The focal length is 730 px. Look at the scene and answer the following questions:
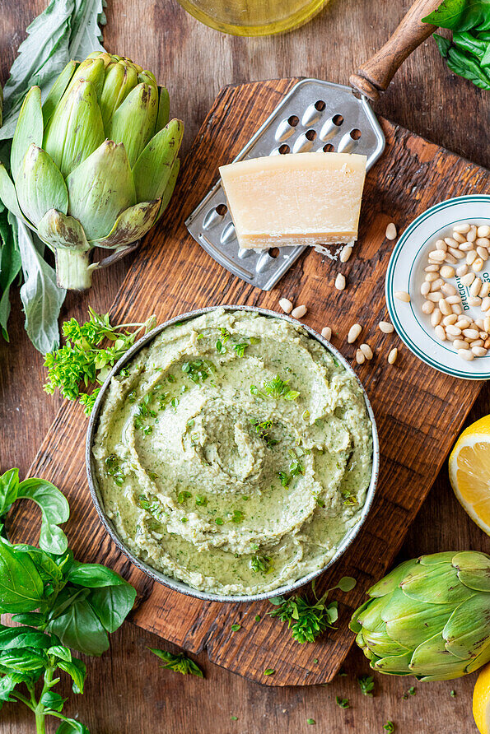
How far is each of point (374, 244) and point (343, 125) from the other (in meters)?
0.39

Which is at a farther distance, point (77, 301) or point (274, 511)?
point (77, 301)

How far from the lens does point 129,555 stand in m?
2.04

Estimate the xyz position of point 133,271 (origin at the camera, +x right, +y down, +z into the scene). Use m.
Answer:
(-0.37, -0.31, 2.38)

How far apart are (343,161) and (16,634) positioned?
1.71 meters

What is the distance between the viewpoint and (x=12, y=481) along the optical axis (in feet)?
7.42

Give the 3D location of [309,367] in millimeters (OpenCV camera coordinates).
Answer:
(185, 1, 2108)

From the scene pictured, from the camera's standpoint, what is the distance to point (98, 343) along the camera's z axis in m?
2.33

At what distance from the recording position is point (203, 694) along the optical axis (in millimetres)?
2433

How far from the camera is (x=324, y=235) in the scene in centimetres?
228

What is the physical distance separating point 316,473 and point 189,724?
1.04 m

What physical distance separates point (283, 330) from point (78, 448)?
0.80m

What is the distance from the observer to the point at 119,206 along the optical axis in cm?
213

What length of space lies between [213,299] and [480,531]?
45.4 inches

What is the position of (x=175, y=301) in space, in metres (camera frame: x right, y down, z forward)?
(-0.23, -0.21, 2.38)

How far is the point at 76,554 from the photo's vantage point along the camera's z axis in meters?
2.38

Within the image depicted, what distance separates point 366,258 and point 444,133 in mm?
499

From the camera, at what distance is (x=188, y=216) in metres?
2.37

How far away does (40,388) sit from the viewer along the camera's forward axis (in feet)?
8.11

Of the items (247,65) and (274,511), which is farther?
(247,65)
